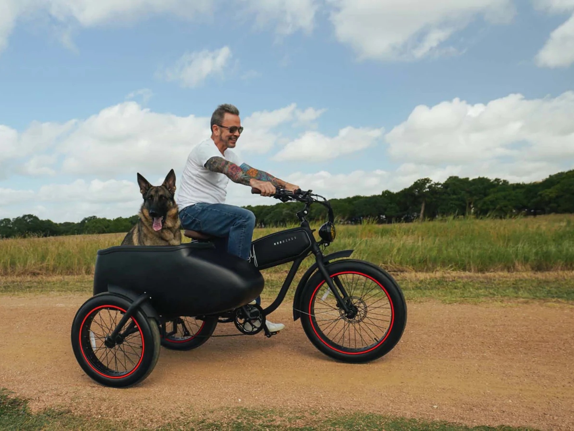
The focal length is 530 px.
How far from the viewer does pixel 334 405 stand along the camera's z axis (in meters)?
3.80

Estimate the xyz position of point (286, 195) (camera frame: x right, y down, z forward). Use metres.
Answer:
(-0.01, -0.18, 4.67)

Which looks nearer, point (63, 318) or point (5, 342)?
point (5, 342)

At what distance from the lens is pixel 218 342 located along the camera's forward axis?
225 inches

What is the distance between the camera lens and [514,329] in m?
5.94

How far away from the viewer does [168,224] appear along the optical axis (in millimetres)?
6864

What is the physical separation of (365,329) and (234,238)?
1.84 metres

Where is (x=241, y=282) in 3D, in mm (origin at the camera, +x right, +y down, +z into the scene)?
(-393, 574, 4522)

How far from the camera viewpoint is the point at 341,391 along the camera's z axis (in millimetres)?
4086

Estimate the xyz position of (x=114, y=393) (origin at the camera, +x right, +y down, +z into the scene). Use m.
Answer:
(-1.38, 1.42, 4.10)

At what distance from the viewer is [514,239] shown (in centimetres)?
1348

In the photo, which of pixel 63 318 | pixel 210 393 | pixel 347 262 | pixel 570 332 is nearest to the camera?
pixel 210 393

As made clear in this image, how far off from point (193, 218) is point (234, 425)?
1.99 meters

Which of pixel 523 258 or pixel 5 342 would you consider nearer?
pixel 5 342

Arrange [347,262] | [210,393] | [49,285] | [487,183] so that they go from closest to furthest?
[210,393]
[347,262]
[49,285]
[487,183]

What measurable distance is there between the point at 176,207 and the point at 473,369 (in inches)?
160

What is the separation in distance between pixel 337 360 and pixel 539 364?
173 cm

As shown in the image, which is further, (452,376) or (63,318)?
(63,318)

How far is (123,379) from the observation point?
4.25m

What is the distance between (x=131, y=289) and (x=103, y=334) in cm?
127

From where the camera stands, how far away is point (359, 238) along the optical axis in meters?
14.6

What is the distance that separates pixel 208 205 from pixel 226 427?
6.70ft

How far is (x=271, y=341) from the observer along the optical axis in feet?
18.4
